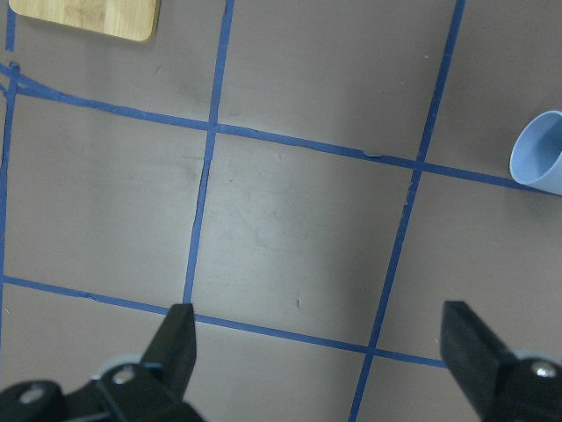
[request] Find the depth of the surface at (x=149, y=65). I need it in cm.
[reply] The camera is 45.4cm from the surface at (x=149, y=65).
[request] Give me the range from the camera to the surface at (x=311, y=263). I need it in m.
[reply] I'd estimate 0.495m.
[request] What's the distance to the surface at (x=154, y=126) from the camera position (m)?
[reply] Approximately 0.468m.
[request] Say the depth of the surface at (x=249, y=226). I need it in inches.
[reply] 19.2in from the camera.
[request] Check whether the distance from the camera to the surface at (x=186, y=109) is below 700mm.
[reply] yes
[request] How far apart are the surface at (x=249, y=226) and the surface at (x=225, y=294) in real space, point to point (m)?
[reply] Estimated: 0.092m.
